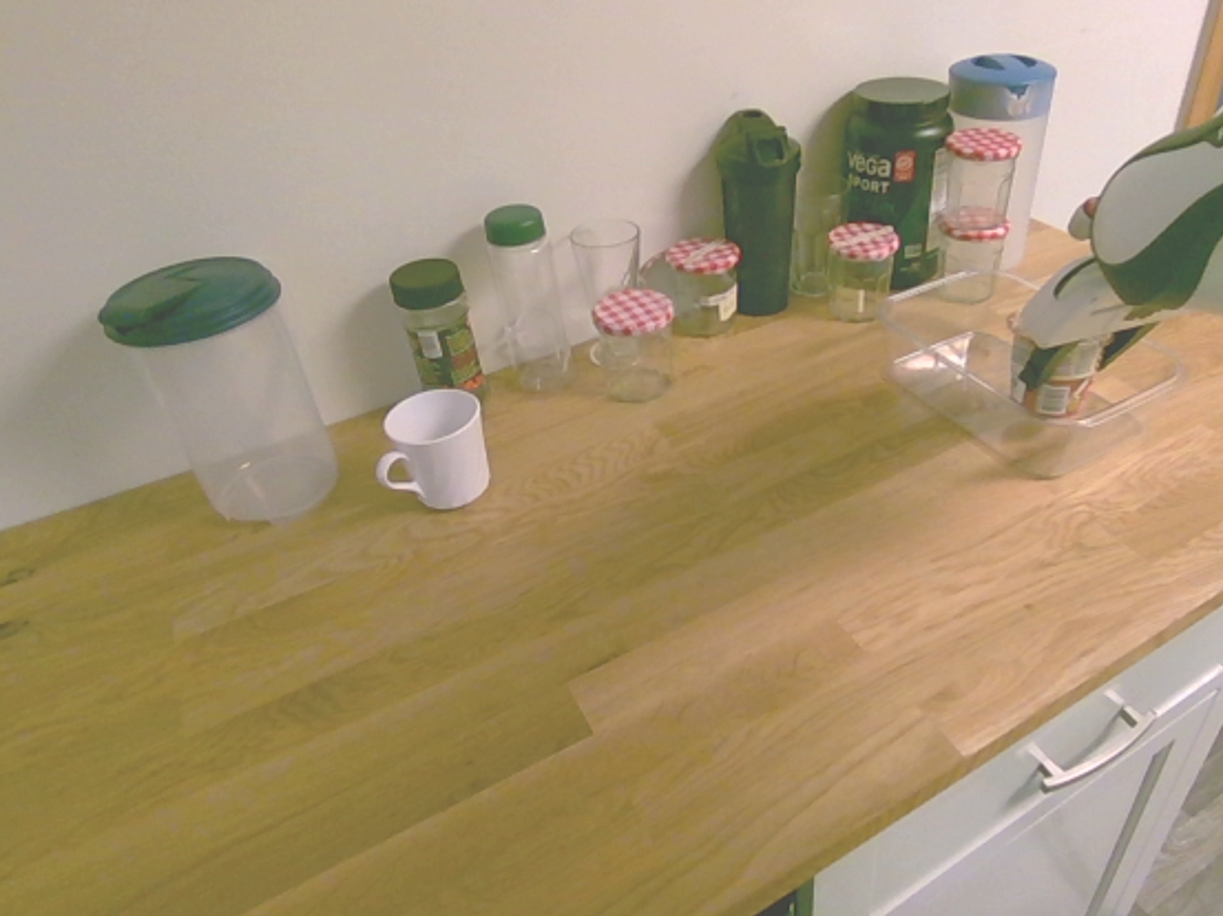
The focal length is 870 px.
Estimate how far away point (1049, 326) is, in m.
0.673
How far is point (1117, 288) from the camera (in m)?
0.539
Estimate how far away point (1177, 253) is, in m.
0.490
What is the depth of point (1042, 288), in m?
0.673
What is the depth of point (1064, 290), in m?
0.652
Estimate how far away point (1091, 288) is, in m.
0.640
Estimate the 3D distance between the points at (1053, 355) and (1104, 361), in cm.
8.2
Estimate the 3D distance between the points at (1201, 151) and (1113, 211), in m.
0.058
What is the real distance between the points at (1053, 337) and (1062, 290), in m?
0.045
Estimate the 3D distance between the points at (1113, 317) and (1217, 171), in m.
0.240
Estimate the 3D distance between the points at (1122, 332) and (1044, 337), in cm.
13.9
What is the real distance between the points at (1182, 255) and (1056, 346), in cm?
25.6
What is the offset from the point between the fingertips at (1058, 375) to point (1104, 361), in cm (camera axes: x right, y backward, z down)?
3.5, 1.8, -1.1
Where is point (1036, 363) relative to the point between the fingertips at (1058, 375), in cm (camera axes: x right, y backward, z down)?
-3.5, 3.7, -0.7
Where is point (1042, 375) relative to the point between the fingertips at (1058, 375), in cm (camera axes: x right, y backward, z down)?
-3.0, 4.2, 0.3
